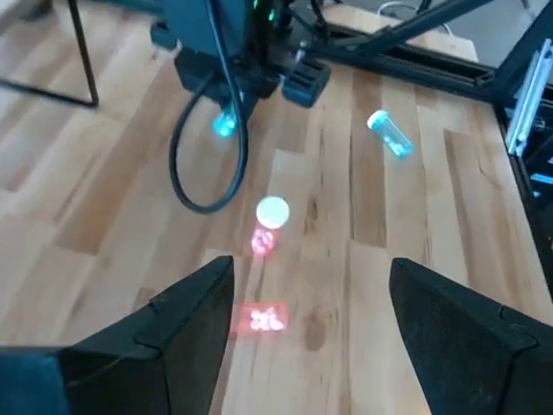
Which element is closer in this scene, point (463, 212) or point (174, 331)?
point (174, 331)

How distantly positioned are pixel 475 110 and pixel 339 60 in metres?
0.218

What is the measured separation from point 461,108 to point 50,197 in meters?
0.541

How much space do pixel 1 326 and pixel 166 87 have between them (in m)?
0.304

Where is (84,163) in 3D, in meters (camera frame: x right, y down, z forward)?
(-0.191, -0.044, 0.375)

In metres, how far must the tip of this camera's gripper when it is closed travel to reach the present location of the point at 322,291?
0.241

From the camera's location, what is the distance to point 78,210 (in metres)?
0.345

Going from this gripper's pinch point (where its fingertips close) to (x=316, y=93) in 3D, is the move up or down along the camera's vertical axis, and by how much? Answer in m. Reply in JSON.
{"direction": "up", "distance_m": 0.118}

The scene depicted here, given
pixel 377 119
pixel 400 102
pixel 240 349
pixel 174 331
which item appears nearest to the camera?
pixel 174 331

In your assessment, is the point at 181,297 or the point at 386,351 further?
the point at 386,351

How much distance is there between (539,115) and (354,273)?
0.443m

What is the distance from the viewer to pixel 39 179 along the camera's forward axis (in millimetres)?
356

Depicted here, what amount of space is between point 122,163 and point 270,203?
0.172 m

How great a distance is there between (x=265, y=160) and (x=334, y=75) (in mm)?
203

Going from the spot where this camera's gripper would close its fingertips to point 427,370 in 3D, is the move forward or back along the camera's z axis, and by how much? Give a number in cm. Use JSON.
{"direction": "back", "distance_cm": 2.5}

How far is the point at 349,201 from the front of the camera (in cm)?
40.8

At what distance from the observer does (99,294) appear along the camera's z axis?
12.05 inches

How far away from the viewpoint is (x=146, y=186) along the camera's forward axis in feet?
1.223

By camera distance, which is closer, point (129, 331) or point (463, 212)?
point (129, 331)

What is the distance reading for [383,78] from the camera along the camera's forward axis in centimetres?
55.3

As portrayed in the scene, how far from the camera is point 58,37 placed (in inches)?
18.71

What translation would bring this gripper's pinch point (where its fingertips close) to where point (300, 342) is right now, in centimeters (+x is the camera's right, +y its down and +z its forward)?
(0.7, 9.4, 20.3)

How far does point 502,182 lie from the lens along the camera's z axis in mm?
470

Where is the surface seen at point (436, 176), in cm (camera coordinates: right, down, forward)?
(19.6, -3.8, 45.4)

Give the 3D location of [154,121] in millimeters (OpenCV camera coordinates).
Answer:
(-137, -96, 423)

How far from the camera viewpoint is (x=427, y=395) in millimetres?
85

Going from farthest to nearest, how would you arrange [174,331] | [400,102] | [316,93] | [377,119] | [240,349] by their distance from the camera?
[400,102] → [377,119] → [316,93] → [240,349] → [174,331]
